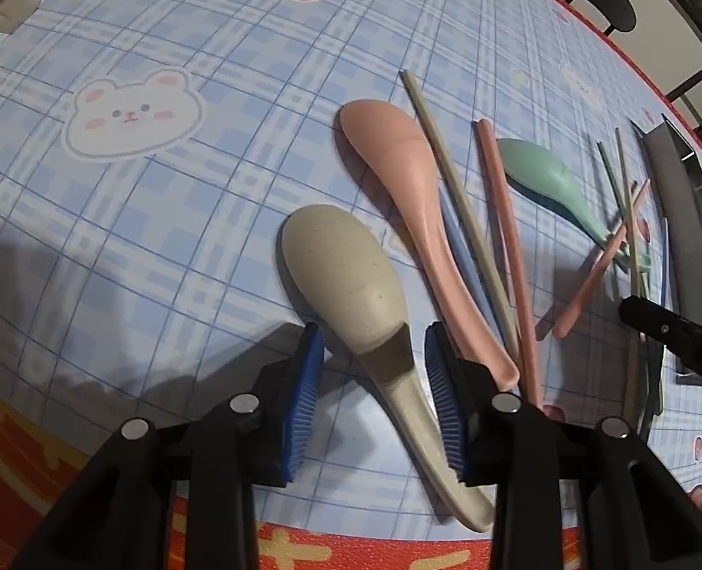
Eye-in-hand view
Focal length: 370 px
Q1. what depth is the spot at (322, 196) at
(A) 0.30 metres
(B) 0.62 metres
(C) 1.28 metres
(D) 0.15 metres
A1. D

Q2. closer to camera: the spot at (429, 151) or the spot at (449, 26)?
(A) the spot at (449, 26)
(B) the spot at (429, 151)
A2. B

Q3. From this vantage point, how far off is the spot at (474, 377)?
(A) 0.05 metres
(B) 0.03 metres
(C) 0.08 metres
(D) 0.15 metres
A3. C

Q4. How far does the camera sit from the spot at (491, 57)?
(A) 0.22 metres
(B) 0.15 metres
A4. A

